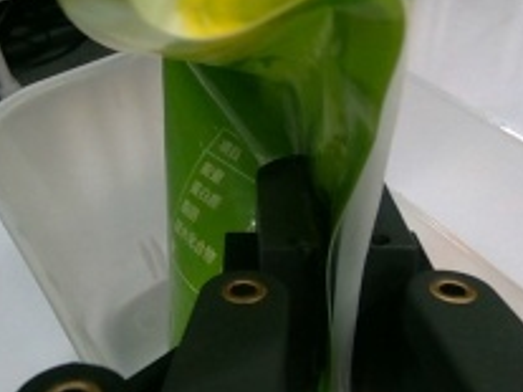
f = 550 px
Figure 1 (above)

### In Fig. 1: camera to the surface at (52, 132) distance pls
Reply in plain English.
The z-distance from the camera to the surface at (52, 132) is 16.5 cm.

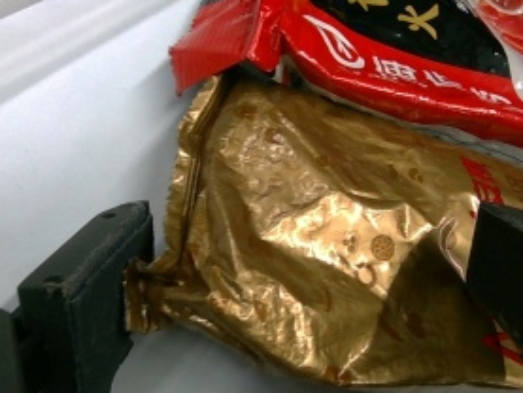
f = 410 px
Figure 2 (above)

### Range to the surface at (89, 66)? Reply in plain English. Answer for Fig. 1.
The range from the camera to the surface at (89, 66) is 16.5 cm.

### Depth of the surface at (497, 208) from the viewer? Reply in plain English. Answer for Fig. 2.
The surface at (497, 208) sits 8.2 cm from the camera.

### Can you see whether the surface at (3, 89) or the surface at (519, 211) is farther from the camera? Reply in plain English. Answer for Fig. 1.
Of the two, the surface at (3, 89) and the surface at (519, 211), the farther is the surface at (3, 89).

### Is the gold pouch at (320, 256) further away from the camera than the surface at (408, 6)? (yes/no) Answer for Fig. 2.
No

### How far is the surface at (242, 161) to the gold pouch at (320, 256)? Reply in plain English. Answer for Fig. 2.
As the crow flies, the surface at (242, 161) to the gold pouch at (320, 256) is 2.8 cm.

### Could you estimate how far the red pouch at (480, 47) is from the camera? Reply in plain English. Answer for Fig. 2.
The red pouch at (480, 47) sits 16.3 cm from the camera.

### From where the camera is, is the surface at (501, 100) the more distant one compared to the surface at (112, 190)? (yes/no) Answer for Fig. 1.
Yes

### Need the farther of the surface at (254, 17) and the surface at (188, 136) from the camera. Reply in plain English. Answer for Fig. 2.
Of the surface at (254, 17) and the surface at (188, 136), the more distant from the viewpoint is the surface at (254, 17).

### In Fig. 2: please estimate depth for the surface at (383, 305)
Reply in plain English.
The surface at (383, 305) has a depth from the camera of 9.1 cm.

